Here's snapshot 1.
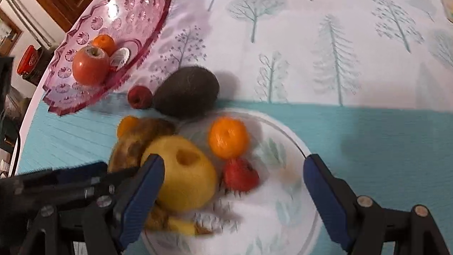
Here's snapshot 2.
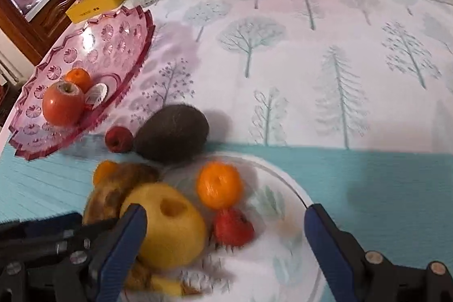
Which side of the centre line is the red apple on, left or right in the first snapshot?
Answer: left
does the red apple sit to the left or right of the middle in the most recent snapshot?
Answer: left
